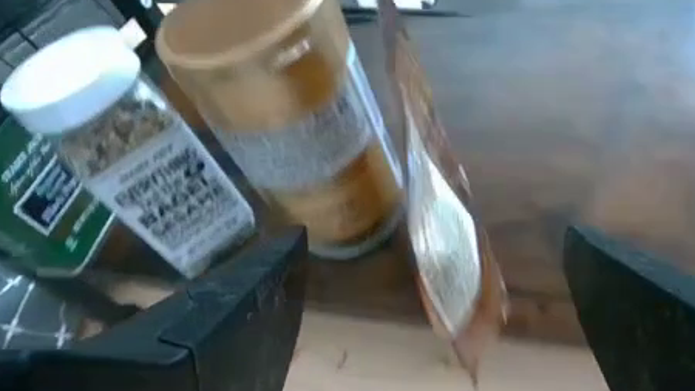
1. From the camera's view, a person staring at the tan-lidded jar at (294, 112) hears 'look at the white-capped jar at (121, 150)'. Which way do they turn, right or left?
Left
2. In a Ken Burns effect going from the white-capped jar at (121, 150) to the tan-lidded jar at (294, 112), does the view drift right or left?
Right
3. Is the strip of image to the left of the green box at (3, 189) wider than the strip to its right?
No
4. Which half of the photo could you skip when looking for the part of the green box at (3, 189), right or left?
Right
